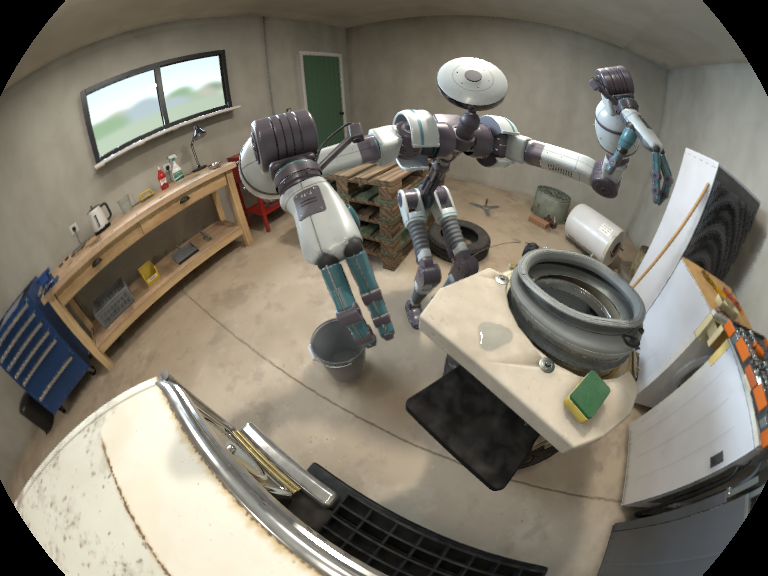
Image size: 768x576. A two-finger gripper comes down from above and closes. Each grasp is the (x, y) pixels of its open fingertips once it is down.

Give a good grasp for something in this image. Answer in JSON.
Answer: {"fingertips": [[572, 383], [597, 413]]}

